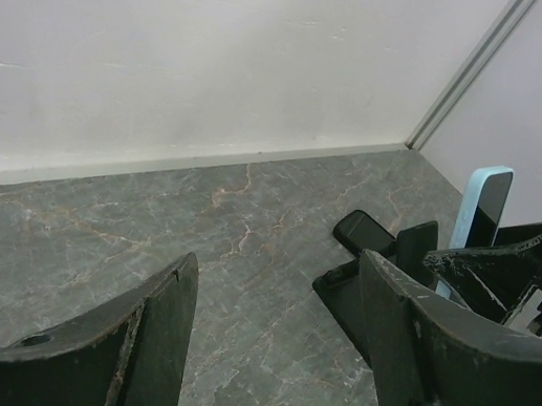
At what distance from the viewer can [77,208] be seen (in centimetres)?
40.0

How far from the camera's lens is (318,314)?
16.62 inches

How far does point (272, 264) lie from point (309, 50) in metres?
0.277

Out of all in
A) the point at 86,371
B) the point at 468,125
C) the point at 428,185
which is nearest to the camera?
the point at 86,371

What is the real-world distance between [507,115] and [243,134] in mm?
489

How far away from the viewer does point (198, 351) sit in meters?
0.344

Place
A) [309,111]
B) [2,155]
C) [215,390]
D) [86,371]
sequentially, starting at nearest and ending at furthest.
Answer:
[86,371], [215,390], [2,155], [309,111]

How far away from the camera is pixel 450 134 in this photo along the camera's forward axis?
2.653ft

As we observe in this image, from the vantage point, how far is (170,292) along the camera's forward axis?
11.2 cm

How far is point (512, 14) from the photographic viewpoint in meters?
0.682

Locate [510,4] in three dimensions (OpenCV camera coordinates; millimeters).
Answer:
(403, -334, 678)

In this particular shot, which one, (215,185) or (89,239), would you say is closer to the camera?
(89,239)

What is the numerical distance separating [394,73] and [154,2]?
1.370ft

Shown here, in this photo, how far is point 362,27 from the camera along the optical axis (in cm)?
54.4

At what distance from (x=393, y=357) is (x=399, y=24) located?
577mm

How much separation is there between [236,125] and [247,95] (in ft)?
0.151

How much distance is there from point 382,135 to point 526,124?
0.248 metres

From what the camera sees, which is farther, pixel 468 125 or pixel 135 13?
pixel 468 125

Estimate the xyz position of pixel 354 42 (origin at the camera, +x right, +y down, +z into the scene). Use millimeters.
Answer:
(114, -218, 557)

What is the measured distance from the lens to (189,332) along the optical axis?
134 mm

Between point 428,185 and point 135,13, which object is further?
point 428,185

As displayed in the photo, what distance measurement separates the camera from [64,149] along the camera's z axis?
439 mm

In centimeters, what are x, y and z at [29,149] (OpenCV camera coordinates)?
(-24.2, -5.4, 41.8)
